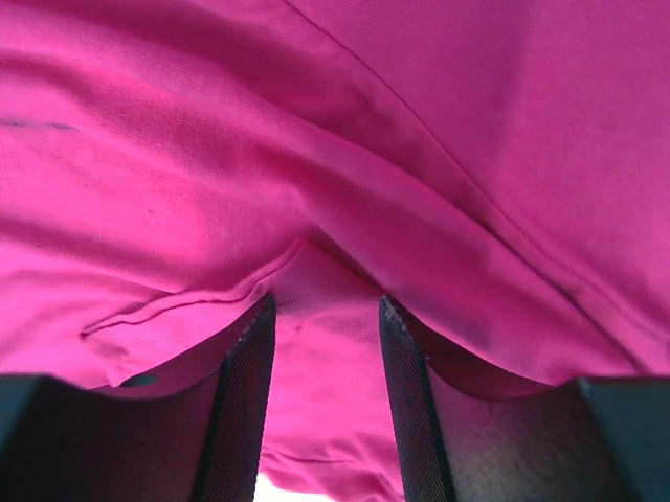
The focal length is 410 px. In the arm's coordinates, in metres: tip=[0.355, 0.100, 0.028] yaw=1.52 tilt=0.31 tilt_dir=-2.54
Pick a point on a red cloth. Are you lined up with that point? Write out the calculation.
Red cloth: at (459, 157)
Going straight down, the gripper lands at: (328, 302)
Offset right in the image ≈ 0.037 m
Offset up in the image ≈ 0.057 m
Image right, in the arm's axes = (cos(yaw), sin(yaw)) = (cos(1.52), sin(1.52)) = (0.051, 0.999)
Image up, in the arm's axes = (-sin(yaw), cos(yaw)) = (-0.999, 0.051)
Move = offset right × image right + offset up × image up = 0.037 × (0.051, 0.999) + 0.057 × (-0.999, 0.051) = (-0.055, 0.040) m
Target = tip + move = (0.355, 0.100) + (-0.055, 0.040) = (0.300, 0.140) m
Length of the move = √((-0.055)² + 0.040²) = 0.068 m
Lined up (within 0.02 m)? 0.068 ≥ 0.02, so no
